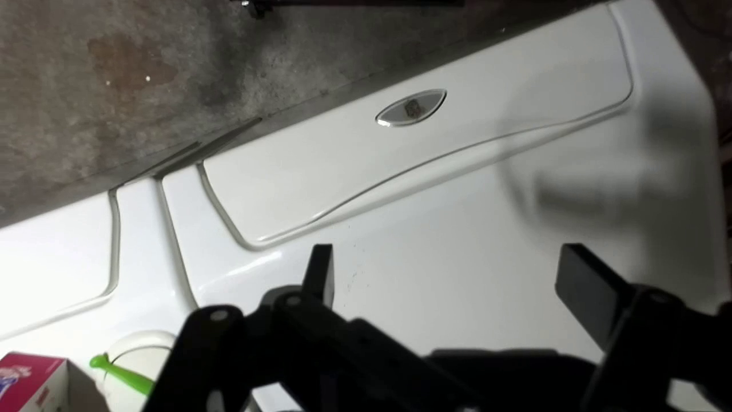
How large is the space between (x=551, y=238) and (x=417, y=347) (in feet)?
0.750

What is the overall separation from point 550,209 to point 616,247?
10.4cm

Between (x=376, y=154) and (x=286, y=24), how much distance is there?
1114 mm

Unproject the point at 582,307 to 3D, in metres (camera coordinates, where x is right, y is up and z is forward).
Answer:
(0.073, -0.034, 0.143)

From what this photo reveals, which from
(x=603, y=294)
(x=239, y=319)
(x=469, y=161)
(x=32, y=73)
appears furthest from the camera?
(x=32, y=73)

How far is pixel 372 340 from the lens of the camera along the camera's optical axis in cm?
9.2

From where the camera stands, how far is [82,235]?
54.4cm

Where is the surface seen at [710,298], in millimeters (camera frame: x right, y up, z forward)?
(473, -125, 580)

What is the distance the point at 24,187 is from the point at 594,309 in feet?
6.314

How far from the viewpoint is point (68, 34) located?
4.664ft

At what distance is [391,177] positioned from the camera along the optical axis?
53.5 centimetres

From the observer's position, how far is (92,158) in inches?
59.95

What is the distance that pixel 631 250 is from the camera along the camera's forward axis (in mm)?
554

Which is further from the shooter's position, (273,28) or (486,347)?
(273,28)

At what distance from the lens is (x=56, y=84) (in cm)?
145.7

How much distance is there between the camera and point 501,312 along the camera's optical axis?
56.1cm

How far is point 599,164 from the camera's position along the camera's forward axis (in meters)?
0.538

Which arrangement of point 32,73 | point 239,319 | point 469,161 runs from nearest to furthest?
point 239,319, point 469,161, point 32,73

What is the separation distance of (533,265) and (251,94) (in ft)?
4.081

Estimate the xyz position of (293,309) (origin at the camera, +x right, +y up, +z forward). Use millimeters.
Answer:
(-20, -27, 112)

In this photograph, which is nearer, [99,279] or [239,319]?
[239,319]

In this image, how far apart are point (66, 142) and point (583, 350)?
1711mm
